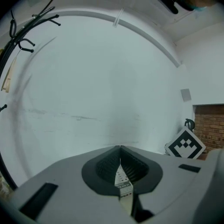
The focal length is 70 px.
pixel <96, 59> further from lens than pixel <161, 157> Yes.
pixel <81, 114> further from lens than pixel <163, 146> No.
pixel <134, 112> further from lens than pixel <72, 105> Yes.
what's the real distance pixel <163, 146> to pixel <96, 59>
Use cm. 105
the camera and pixel <60, 140> more than 60 cm apart? No.
Estimate the true distance between pixel <60, 140> and pixel <81, 114>. Use cm. 20
